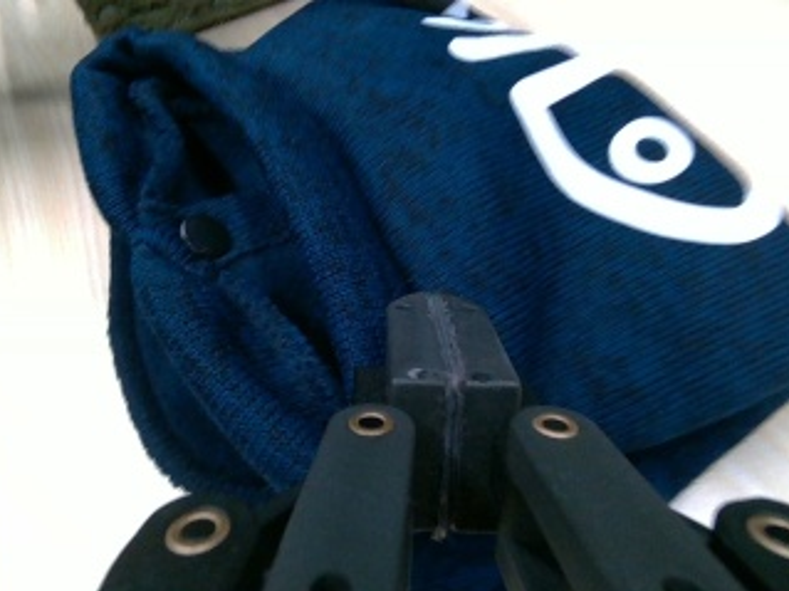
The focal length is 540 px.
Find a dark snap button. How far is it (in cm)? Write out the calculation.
Location: (204, 231)
Opposite edges: (187, 218), (222, 253)
Size in the image = sqrt((222 - 187)^2 + (253 - 218)^2) = 49 px
True size ≈ 1.1 cm
Depth = focal length * true size / size in the image = 540 * 1.1 / 49 = 12.1 cm
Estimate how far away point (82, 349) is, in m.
0.188
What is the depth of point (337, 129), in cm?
14.0
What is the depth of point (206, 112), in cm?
14.1
